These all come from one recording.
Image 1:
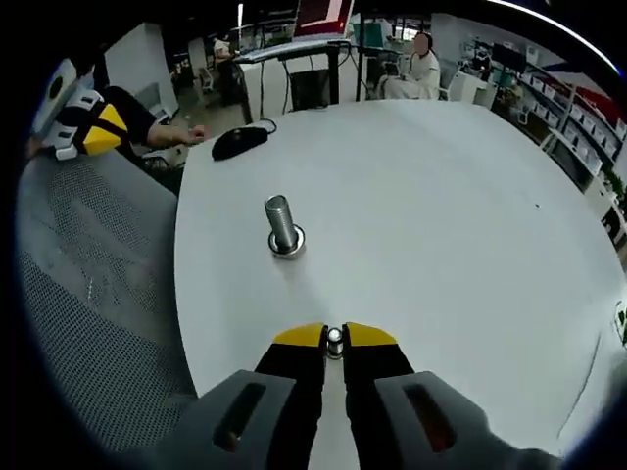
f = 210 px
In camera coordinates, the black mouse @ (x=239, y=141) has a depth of 33cm.
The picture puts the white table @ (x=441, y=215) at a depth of 24cm.
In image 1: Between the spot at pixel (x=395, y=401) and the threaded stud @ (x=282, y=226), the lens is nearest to the spot at pixel (x=395, y=401).
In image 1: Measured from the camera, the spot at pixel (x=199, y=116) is 280cm away.
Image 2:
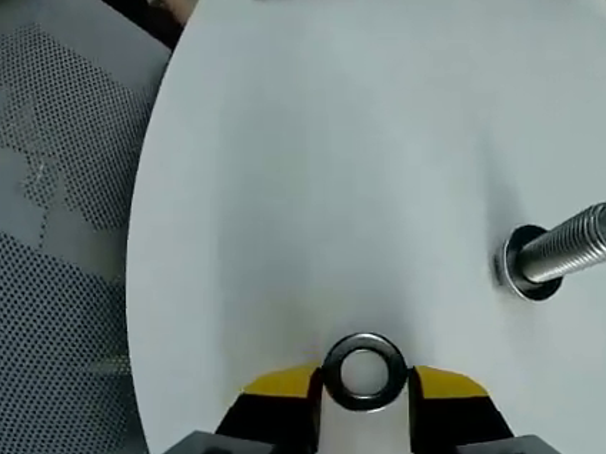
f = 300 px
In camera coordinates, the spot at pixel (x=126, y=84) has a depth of 20cm.
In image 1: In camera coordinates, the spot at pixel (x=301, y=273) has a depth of 20cm.
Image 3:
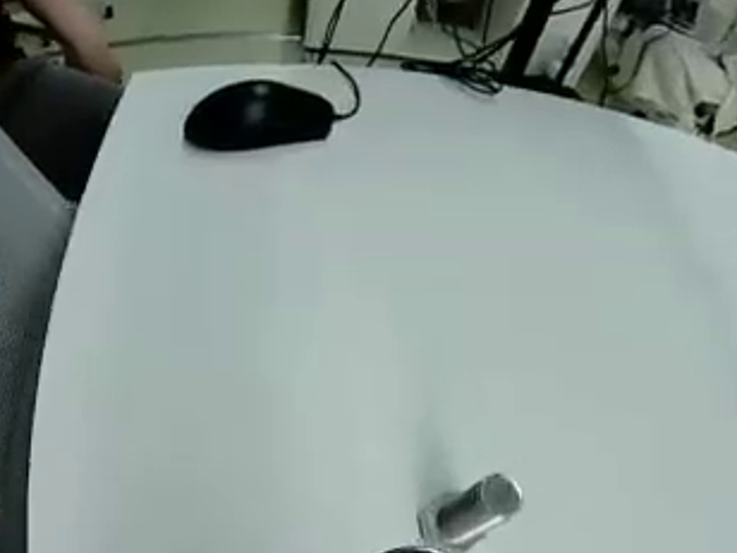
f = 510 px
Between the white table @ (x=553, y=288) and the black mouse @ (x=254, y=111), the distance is 25cm.
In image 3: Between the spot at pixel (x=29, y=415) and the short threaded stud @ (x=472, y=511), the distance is 25cm.
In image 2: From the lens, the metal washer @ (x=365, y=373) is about 12cm away.
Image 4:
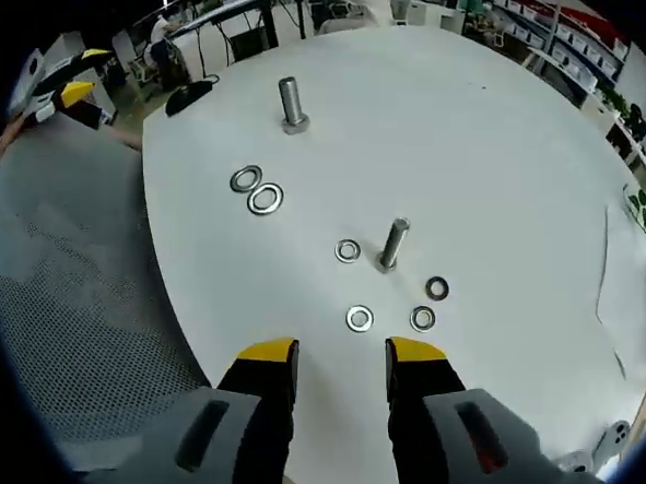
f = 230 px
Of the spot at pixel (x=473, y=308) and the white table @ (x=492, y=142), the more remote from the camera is the white table @ (x=492, y=142).
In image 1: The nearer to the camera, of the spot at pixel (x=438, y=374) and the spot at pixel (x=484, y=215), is the spot at pixel (x=438, y=374).
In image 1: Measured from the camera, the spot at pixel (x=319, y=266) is 20cm away.
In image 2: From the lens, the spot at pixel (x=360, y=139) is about 16cm away.
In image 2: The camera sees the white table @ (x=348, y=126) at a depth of 16cm.
